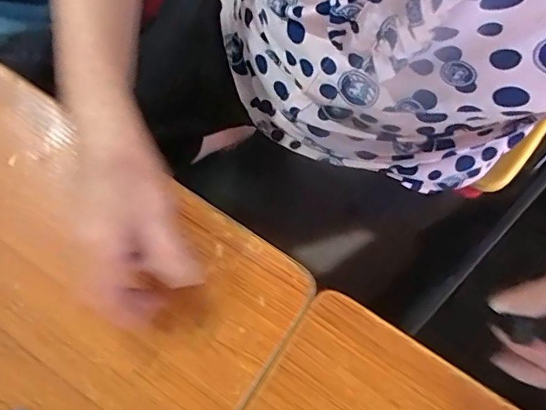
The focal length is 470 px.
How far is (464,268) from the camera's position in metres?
0.657

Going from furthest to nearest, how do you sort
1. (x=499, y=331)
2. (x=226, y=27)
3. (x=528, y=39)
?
(x=226, y=27)
(x=499, y=331)
(x=528, y=39)

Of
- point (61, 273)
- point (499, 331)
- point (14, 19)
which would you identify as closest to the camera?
point (499, 331)

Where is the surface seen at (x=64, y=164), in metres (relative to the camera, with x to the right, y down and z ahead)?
(-0.177, -0.035, 0.392)

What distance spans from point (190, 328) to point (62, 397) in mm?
115

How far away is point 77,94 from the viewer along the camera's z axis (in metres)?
0.290

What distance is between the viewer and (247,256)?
0.373m

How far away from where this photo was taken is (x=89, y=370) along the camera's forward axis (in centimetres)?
36.5

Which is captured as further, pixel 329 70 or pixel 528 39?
pixel 329 70

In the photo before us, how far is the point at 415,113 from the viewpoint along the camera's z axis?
13.43 inches

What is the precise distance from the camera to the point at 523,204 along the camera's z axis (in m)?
0.656

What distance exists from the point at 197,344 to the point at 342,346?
0.370 feet

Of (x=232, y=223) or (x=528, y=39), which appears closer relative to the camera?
(x=528, y=39)

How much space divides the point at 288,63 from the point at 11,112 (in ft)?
0.801

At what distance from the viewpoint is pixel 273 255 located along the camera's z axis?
0.373 meters

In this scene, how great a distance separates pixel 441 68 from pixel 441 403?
9.53 inches

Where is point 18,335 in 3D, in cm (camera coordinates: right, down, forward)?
(-20.6, 10.5, 37.2)

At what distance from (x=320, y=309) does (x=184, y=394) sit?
124 millimetres

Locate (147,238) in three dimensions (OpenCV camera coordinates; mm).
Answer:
(-82, 21, 302)

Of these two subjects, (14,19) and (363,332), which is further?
(14,19)

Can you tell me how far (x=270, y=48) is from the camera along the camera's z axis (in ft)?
1.335

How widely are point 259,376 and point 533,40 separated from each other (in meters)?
0.284

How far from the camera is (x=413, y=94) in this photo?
12.72 inches
